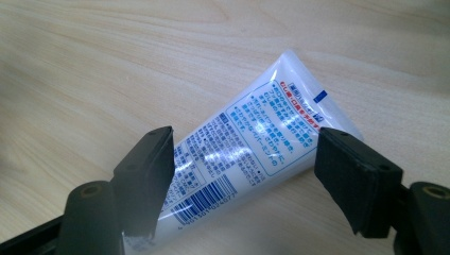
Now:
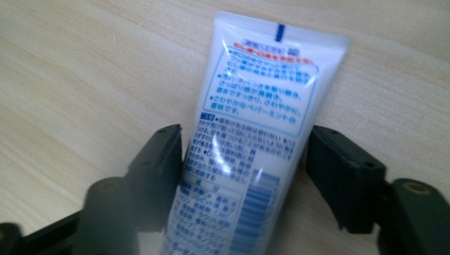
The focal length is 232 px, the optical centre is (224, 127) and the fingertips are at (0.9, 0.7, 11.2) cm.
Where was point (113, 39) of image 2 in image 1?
[126, 79]
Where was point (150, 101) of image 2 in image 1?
[154, 122]
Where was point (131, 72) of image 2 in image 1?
[139, 102]
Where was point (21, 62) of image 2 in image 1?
[63, 103]
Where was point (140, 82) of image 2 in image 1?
[146, 108]
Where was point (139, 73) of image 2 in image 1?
[145, 102]
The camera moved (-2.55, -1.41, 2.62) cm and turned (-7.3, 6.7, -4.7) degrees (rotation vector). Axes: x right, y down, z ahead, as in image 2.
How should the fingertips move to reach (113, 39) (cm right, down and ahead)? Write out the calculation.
Match in image 1: (126, 79)
Lens distortion: small
Corrected for the turn = (126, 79) rotated by (7.3, -6.7, 4.7) degrees = (94, 33)
Parallax in x = 94 - 113 = -19 px
Pixels from centre = 94 - 224 = -130 px
Depth = (focal length × move right - pixels from centre × move ahead) / parallax = (232 × (-2.55) - (-130) × 2.62) / (-19) = (-591.6 - (-340.6)) / (-19) = -251 / (-19) = 13.2 cm
Right of the camera = (x - centre x) × depth / focal length = (113 - 224) × 13.2 / 232 = -6.3 cm
Down from the camera = (y - centre y) × depth / focal length = (39 - 127) × 13.2 / 232 = -5.0 cm
From the fingertips = (right, down, depth) - fingertips = (-6.3, -5.0, 13.2) - (0.9, 0.7, 11.2) = (-7.2, -5.7, 2.0) cm
Between the fingers? no
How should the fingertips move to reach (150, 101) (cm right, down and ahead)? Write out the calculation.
Match in image 1: (154, 122)
Lens distortion: small
Corrected for the turn = (154, 122) rotated by (7.3, -6.7, 4.7) degrees = (124, 84)
Parallax in x = 124 - 150 = -26 px
Pixels from centre = 124 - 224 = -100 px
Depth = (focal length × move right - pixels from centre × move ahead) / parallax = (232 × (-2.55) - (-100) × 2.62) / (-26) = (-591.6 - (-262)) / (-26) = -329.6 / (-26) = 12.7 cm
Right of the camera = (x - centre x) × depth / focal length = (150 - 224) × 12.7 / 232 = -4.1 cm
Down from the camera = (y - centre y) × depth / focal length = (101 - 127) × 12.7 / 232 = -1.4 cm
From the fingertips = (right, down, depth) - fingertips = (-4.1, -1.4, 12.7) - (0.9, 0.7, 11.2) = (-5.0, -2.1, 1.5) cm
Between the fingers? no
